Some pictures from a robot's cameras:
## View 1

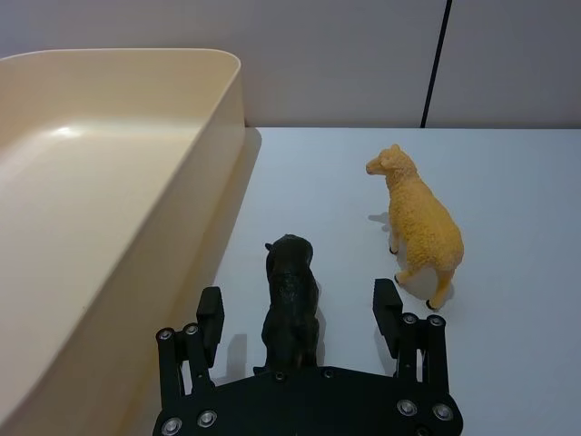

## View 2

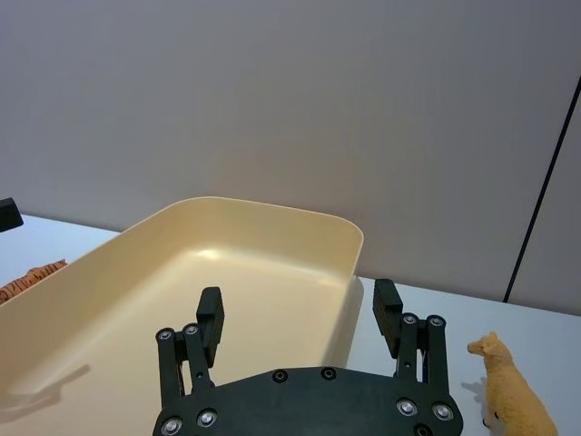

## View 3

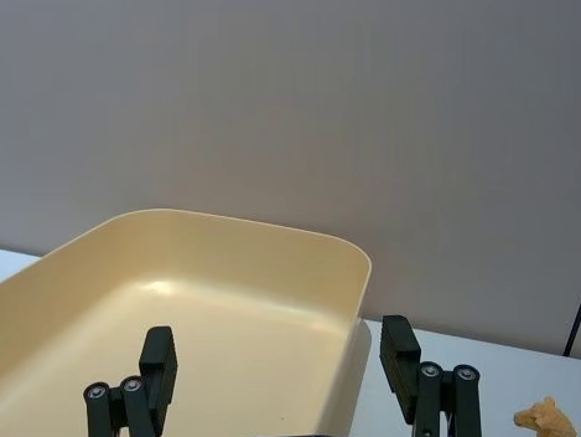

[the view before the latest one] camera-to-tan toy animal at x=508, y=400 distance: 242 mm
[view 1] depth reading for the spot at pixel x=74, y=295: 242 mm
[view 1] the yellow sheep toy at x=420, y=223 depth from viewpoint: 192 mm
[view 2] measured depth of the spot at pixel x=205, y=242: 483 mm
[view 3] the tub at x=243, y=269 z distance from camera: 459 mm
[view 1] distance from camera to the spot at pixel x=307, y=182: 306 mm
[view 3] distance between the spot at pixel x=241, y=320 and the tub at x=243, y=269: 47 mm
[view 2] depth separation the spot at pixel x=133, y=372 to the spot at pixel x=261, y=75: 74 mm
